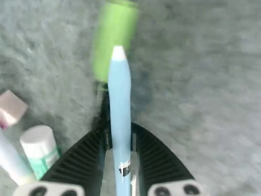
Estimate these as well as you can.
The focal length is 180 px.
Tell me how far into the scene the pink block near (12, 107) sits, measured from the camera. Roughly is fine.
11 cm
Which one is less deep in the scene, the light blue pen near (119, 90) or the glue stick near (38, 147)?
the light blue pen
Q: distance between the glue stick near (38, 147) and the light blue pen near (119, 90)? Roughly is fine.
7 cm
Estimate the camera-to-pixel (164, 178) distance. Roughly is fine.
8 cm
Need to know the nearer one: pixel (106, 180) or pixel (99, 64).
pixel (99, 64)
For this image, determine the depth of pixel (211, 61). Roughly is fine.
10 cm
